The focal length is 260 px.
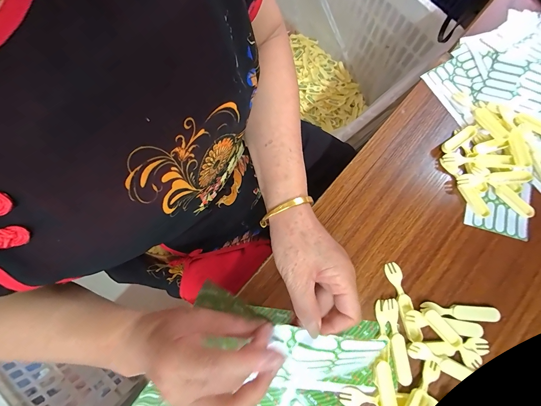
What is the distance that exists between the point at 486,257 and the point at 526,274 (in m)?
0.061

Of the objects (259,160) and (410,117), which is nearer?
(259,160)

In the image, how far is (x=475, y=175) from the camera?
0.383 m

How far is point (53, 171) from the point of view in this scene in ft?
0.516

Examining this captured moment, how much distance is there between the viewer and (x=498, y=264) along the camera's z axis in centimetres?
37.3

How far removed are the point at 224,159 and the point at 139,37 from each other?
0.122 m

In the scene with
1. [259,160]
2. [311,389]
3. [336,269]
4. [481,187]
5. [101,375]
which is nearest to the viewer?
[336,269]

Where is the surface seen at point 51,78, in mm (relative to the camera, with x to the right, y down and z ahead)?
(-119, -68, 139)

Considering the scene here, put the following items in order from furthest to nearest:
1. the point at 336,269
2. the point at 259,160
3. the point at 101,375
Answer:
the point at 101,375 > the point at 259,160 > the point at 336,269

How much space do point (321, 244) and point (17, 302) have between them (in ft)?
0.990

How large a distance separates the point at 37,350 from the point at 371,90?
1196 millimetres

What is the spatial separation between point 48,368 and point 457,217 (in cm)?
106.9

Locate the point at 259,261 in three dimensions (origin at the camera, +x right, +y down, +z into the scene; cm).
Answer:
(-2.1, 10.9, 47.2)

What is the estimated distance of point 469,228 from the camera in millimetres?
382

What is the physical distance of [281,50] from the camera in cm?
28.8

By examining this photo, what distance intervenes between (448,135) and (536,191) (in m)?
0.155

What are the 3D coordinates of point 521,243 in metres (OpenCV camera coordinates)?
(0.370, 0.059, 0.377)

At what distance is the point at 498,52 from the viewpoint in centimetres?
43.0

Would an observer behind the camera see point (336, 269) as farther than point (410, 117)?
No

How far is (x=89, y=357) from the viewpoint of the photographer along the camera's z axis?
0.837 feet

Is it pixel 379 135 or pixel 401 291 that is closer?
pixel 401 291

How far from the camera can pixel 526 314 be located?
0.358m

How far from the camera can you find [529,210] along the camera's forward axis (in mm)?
377
